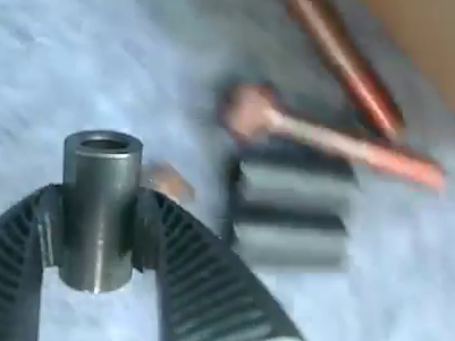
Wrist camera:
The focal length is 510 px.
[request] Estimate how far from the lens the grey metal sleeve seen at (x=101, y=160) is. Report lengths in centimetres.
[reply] Approx. 11.1 cm.
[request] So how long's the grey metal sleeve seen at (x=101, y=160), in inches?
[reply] Approx. 1.4 in.
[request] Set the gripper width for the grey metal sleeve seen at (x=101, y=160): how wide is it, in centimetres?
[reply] Approx. 1.6 cm.
